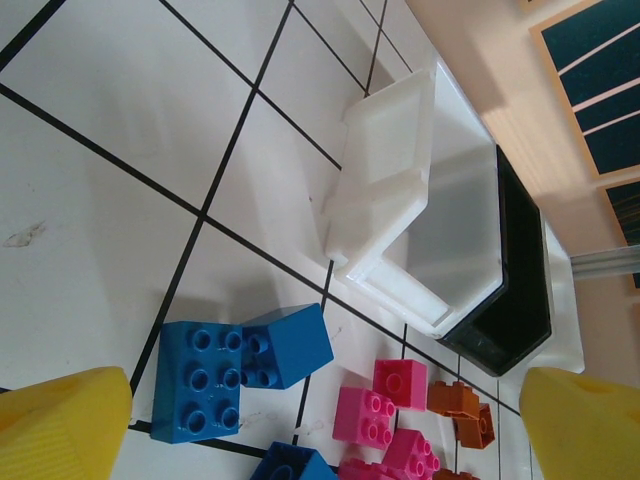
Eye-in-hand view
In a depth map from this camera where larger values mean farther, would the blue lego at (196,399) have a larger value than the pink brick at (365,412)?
No.

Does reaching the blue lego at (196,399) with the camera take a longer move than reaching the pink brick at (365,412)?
No.

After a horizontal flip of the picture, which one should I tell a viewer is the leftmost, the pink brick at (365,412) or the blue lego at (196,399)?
The pink brick.

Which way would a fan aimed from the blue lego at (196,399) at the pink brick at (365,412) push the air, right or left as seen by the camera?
Right.

